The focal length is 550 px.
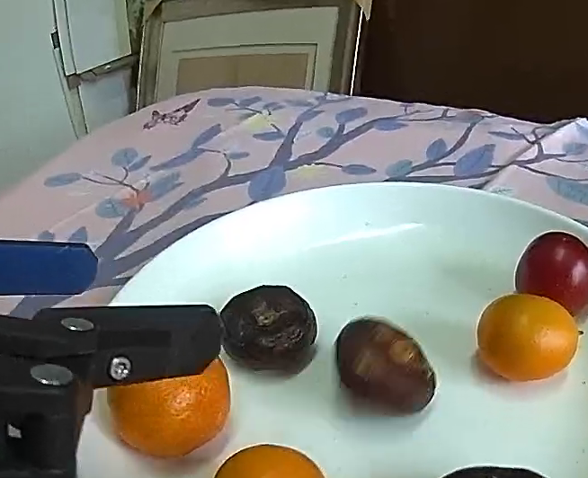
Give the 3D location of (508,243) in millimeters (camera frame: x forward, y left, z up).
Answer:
(277, -111, 0)

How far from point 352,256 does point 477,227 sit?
69 mm

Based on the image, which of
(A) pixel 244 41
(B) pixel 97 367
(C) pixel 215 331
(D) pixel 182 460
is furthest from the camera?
(A) pixel 244 41

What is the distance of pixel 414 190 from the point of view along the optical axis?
307 millimetres

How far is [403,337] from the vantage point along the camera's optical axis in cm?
19.8

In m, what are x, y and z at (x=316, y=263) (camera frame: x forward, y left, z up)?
(0.295, -0.012, -0.013)

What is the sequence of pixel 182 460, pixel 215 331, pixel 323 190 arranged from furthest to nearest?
pixel 323 190
pixel 182 460
pixel 215 331

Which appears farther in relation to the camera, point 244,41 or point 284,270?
point 244,41

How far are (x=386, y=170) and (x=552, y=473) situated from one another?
0.913 ft

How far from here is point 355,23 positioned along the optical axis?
42.33 inches

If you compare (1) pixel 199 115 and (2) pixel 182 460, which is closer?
(2) pixel 182 460

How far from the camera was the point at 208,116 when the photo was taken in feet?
1.856

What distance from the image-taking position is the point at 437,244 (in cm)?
29.2

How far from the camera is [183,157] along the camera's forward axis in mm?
480

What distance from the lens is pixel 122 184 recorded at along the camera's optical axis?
0.458 meters

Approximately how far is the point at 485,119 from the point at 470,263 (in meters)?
0.235

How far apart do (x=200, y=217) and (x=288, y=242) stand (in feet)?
0.312

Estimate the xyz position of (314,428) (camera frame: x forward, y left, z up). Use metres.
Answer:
(0.206, -0.007, -0.073)

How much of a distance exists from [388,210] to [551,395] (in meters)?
0.142

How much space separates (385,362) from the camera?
191mm

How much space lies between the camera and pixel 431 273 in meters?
0.278

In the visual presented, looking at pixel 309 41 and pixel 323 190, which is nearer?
pixel 323 190
